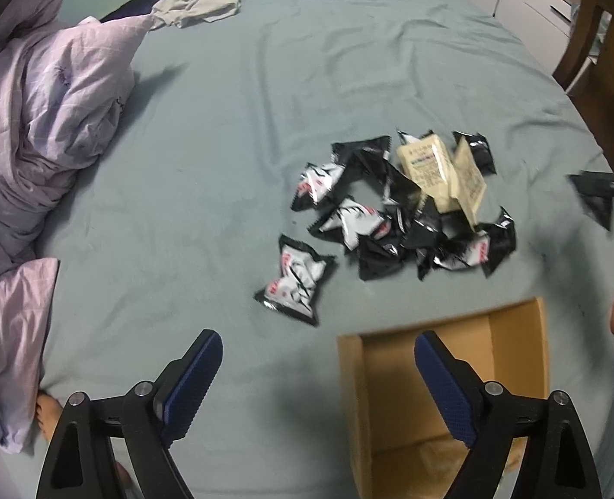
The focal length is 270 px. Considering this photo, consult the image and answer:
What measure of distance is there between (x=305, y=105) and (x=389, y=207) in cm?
18.2

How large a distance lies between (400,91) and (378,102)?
1.86 inches

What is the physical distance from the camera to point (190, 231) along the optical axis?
0.261 meters

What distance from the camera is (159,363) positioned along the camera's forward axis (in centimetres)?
22.3

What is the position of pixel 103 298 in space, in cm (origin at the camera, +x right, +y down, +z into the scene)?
(-24.2, 5.6, 24.5)

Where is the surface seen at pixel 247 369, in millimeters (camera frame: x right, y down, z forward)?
(-55, 109, 221)

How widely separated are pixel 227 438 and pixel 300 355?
0.116m

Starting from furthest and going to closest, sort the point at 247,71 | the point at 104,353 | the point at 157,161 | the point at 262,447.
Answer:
the point at 247,71, the point at 157,161, the point at 104,353, the point at 262,447

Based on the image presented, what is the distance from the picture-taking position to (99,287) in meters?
0.249

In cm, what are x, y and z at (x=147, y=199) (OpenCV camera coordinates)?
(-19.4, -6.1, 27.7)

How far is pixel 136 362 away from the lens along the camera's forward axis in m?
0.224

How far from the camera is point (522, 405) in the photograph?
5.1 cm

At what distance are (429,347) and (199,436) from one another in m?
0.242

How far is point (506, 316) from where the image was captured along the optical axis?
0.644 ft

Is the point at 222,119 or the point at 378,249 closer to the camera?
the point at 378,249

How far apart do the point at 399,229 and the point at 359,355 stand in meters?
0.113

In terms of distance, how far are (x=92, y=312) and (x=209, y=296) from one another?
0.568 ft

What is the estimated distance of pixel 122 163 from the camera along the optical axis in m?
0.300

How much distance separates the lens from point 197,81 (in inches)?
13.26

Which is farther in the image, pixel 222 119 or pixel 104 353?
pixel 222 119

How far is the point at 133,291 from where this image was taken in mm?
246

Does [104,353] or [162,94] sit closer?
[104,353]

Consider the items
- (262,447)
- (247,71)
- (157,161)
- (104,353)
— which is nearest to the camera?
(262,447)
